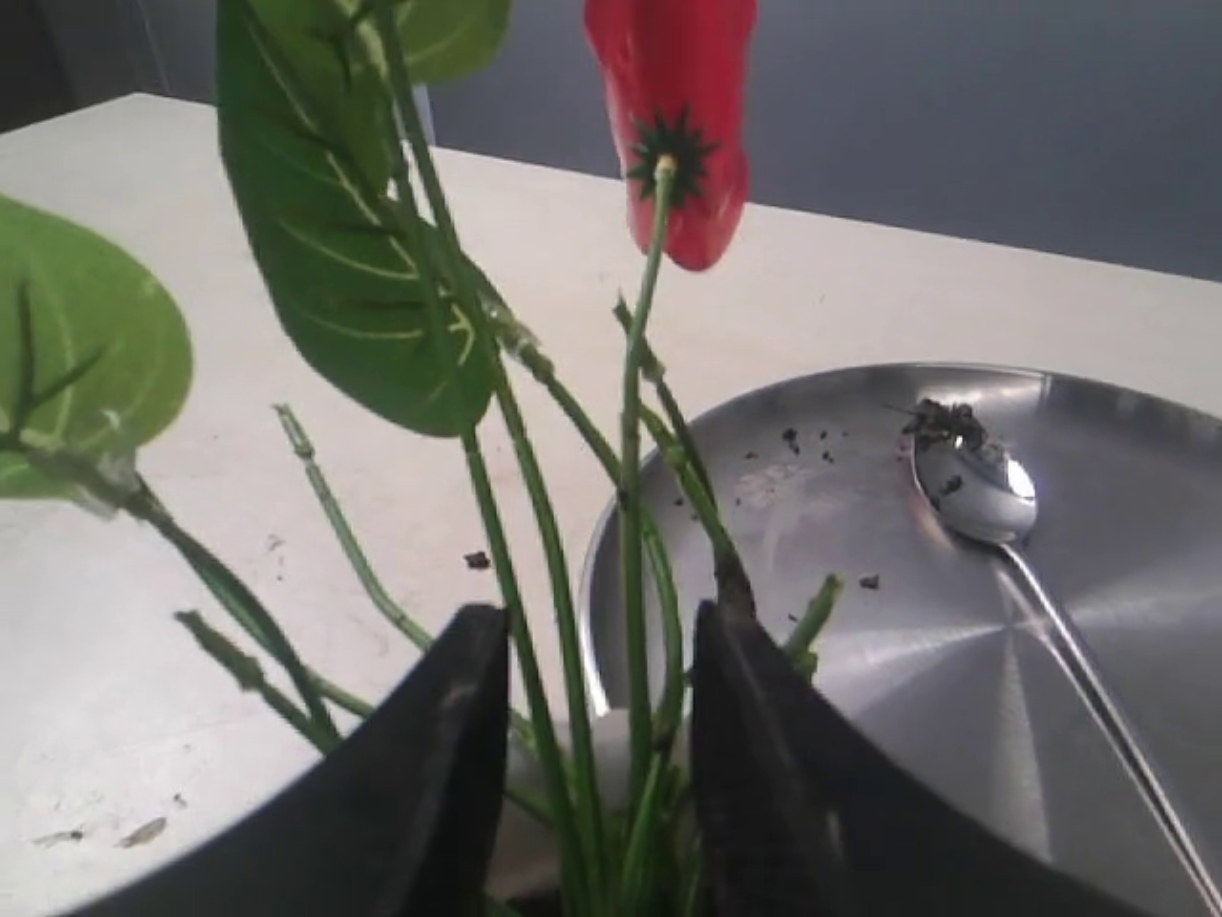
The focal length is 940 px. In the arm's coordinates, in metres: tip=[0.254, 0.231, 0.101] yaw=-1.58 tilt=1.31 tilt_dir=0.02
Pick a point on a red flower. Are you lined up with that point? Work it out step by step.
Red flower: pixel (673, 56)
Where the gripper would land if it went straight down: below the picture
Gap right in the picture ≈ 0.018 m
Gap up in the picture ≈ 0.152 m
Picture right, in the arm's axes = (cos(yaw), sin(yaw)) = (cos(-1.58), sin(-1.58)) = (-0.009, -1.000)
Picture up, in the arm's axes = (-sin(yaw), cos(yaw)) = (1.000, -0.009)
Move = gap right × picture right + gap up × picture up = 0.018 × (-0.009, -1.000) + 0.152 × (1.000, -0.009) = (0.152, -0.019) m
New position = tip + move = (0.254, 0.231) + (0.152, -0.019) = (0.406, 0.212) m
Distance to move = √(0.152² + (-0.019)²) = 0.153 m
Lined up (within 0.02 m)? 0.153 ≥ 0.02, so no
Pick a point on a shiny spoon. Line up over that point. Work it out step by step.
Shiny spoon: pixel (978, 488)
Where the gripper would land if it went straight down: below the picture
Gap right in the picture ≈ 0.121 m
Gap up in the picture ≈ 0.174 m
Picture right, in the arm's axes = (cos(yaw), sin(yaw)) = (cos(-1.58), sin(-1.58)) = (-0.009, -1.000)
Picture up, in the arm's axes = (-sin(yaw), cos(yaw)) = (1.000, -0.009)
Move = gap right × picture right + gap up × picture up = 0.121 × (-0.009, -1.000) + 0.174 × (1.000, -0.009) = (0.173, -0.123) m
New position = tip + move = (0.254, 0.231) + (0.173, -0.123) = (0.427, 0.108) m
Distance to move = √(0.173² + (-0.123)²) = 0.212 m
Lined up already (within 0.02 m)? 0.212 ≥ 0.02, so no
